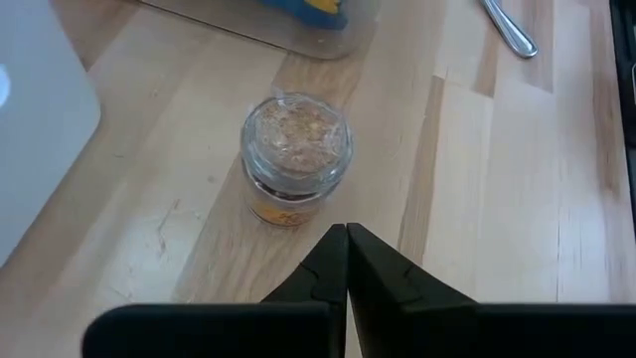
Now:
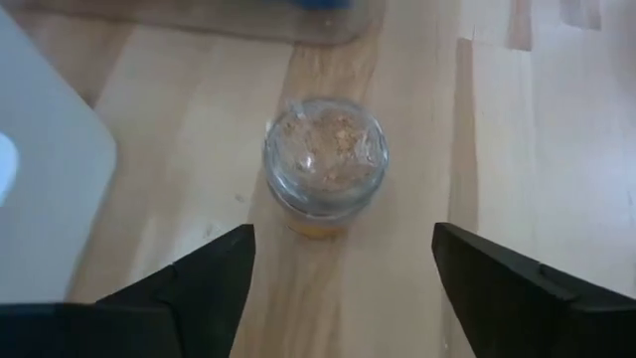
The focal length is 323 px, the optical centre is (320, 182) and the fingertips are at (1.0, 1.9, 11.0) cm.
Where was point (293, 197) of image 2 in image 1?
[262, 172]
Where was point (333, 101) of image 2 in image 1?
[311, 98]
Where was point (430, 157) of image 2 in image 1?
[393, 170]
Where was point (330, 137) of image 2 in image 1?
[303, 126]
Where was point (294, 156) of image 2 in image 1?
[268, 135]
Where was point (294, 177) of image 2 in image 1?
[266, 154]
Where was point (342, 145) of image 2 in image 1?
[313, 135]
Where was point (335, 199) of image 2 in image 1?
[299, 179]
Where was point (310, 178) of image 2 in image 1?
[280, 156]
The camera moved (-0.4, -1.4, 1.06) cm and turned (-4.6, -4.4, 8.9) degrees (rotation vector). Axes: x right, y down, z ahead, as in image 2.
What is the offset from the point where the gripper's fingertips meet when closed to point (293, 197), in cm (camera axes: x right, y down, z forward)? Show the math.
Same point in image 1: (262, 172)
Lens distortion: small
Corrected for the turn = (262, 172) rotated by (4.6, 4.4, -8.9) degrees = (284, 153)
Parallax in y = 153 - 197 = -44 px
Pixels from centre = 153 - 182 = -29 px
Depth = (focal length * move down - pixels from centre * move ahead) / parallax = (323 * (-1.4) - (-29) * 1.06) / (-44) = (-452.2 - (-30.74)) / (-44) = -421.46 / (-44) = 9.6 cm
Right of the camera = (x - centre x) * depth / focal length = (293 - 320) * 9.6 / 323 = -0.8 cm
Down from the camera = (y - centre y) * depth / focal length = (197 - 182) * 9.6 / 323 = 0.4 cm
From the fingertips = (right, down, depth) - fingertips = (-0.8, 0.4, 9.6) - (1.0, 1.9, 11.0) = (-1.8, -1.5, -1.4) cm
If I closed now, would that point be between the fingertips? no
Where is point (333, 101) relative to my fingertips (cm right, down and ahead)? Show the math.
Same point in image 1: (311, 98)
Lens distortion: small
Corrected for the turn = (311, 98) rotated by (4.6, 4.4, -8.9) degrees = (321, 70)
Parallax in y = 70 - 101 = -31 px
Pixels from centre = 70 - 182 = -112 px
Depth = (focal length * move down - pixels from centre * move ahead) / parallax = (323 * (-1.4) - (-112) * 1.06) / (-31) = (-452.2 - (-118.72)) / (-31) = -333.48 / (-31) = 10.8 cm
Right of the camera = (x - centre x) * depth / focal length = (333 - 320) * 10.8 / 323 = 0.4 cm
Down from the camera = (y - centre y) * depth / focal length = (101 - 182) * 10.8 / 323 = -2.7 cm
From the fingertips = (right, down, depth) - fingertips = (0.4, -2.7, 10.8) - (1.0, 1.9, 11.0) = (-0.6, -4.6, -0.2) cm
If I closed now, would that point be between the fingertips? no
